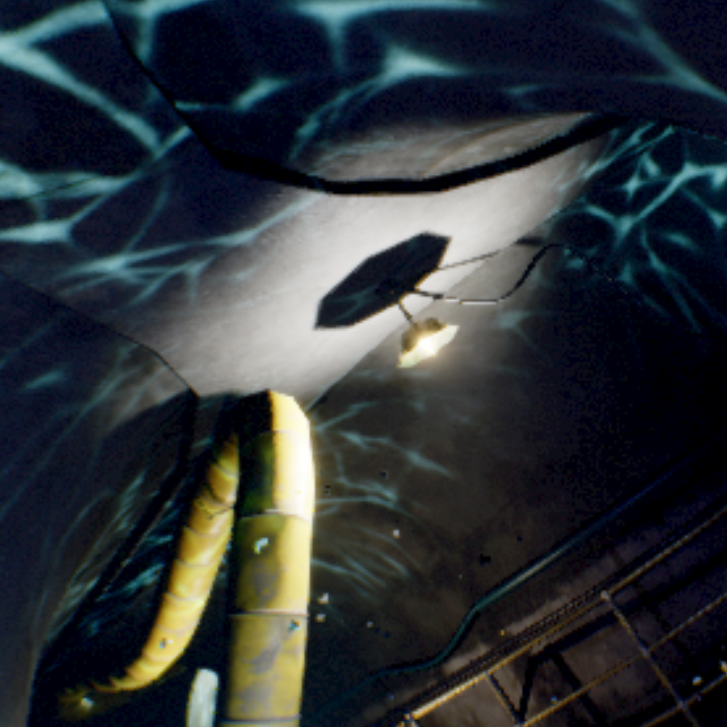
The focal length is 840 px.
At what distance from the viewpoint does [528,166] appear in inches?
201

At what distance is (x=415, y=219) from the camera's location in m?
4.86

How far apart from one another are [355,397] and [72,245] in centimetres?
419

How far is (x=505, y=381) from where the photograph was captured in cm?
740

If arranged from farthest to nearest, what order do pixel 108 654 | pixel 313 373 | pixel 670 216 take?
pixel 108 654
pixel 670 216
pixel 313 373

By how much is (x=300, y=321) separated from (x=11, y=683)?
2.39 m

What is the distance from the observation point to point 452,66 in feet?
10.00

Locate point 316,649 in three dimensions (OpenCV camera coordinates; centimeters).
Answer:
(-48, 360, 1112)

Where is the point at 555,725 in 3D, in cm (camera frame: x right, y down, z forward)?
(200, 370, 851)

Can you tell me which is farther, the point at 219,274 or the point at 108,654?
the point at 108,654

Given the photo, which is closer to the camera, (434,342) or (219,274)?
(219,274)

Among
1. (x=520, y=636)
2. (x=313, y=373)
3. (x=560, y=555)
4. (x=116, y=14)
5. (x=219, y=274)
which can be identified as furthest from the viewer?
(x=520, y=636)

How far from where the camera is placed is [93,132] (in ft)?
9.48

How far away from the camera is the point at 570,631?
797 centimetres

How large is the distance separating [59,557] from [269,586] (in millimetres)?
1470

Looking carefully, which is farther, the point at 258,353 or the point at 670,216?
the point at 670,216

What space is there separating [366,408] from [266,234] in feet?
11.9

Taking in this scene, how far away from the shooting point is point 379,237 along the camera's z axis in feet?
15.8

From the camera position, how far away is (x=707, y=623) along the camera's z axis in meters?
7.14

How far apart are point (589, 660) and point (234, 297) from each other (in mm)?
5449

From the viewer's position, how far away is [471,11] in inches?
104

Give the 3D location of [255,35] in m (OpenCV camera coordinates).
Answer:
(-0.33, -1.08, 2.84)

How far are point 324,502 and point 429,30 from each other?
6.58m
